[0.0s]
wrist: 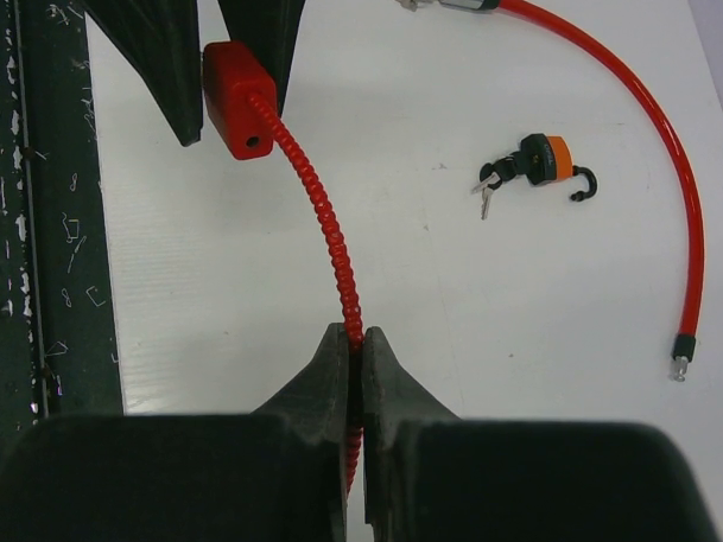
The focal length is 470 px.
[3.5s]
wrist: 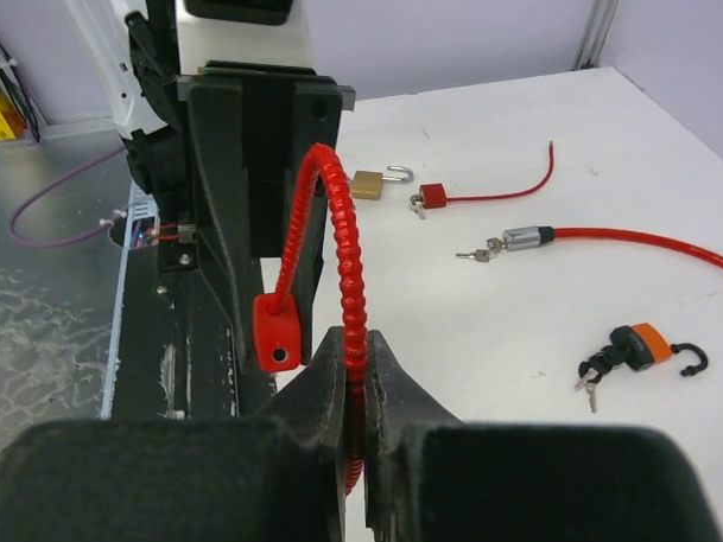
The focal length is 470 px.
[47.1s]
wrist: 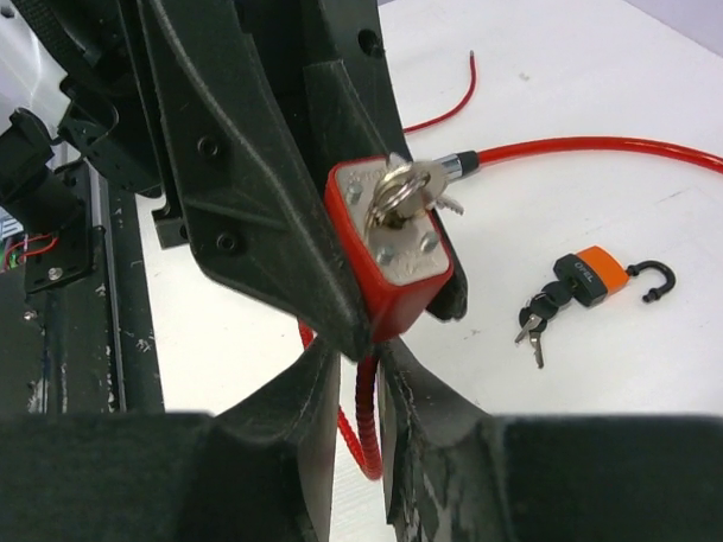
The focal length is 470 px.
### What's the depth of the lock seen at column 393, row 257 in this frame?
Approx. 9.3 centimetres.

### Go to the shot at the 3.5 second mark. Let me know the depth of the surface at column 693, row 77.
Approx. 72.5 centimetres.

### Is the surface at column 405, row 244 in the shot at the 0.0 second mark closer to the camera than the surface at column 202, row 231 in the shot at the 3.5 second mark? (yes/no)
No.

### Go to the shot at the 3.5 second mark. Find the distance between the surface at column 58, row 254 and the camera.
Approx. 58.5 centimetres.

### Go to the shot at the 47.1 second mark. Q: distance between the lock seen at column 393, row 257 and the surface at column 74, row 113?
Approx. 23.3 centimetres.

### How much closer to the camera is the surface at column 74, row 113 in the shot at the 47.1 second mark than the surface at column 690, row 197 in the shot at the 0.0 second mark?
27.0 centimetres.

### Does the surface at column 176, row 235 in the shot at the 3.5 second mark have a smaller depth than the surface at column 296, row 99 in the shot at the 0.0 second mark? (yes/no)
No.

